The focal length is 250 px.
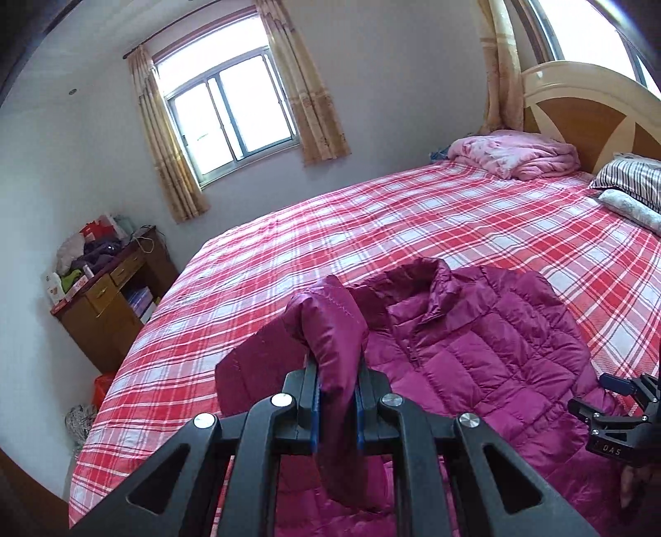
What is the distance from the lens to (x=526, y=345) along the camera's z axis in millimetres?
244

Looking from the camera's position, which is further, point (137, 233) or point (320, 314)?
point (137, 233)

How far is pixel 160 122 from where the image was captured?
146.6 cm

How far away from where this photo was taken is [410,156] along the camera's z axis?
1.966 metres

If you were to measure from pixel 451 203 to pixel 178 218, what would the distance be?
2.154 meters

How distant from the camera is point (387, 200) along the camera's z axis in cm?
89.9

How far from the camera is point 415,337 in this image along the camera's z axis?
33.9cm

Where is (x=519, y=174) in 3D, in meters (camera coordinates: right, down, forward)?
(0.727, -0.431, 0.725)

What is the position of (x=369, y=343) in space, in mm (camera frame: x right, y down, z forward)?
(50, 81, 344)

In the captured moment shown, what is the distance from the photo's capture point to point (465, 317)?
0.323m

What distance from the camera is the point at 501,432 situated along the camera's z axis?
18.1cm

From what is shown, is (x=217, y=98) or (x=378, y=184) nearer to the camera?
(x=378, y=184)

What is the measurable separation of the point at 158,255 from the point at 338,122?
6.478 ft

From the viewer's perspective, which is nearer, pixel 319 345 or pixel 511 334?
pixel 319 345

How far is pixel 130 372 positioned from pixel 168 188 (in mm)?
1908

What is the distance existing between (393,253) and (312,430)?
53.4cm

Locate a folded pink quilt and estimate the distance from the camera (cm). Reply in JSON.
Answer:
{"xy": [517, 153], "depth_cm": 72.6}

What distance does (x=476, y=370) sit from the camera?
250 mm

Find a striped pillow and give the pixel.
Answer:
(632,182)

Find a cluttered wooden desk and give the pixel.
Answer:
[108,298]

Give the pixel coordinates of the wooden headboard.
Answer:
(578, 103)

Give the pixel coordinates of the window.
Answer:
(231,116)
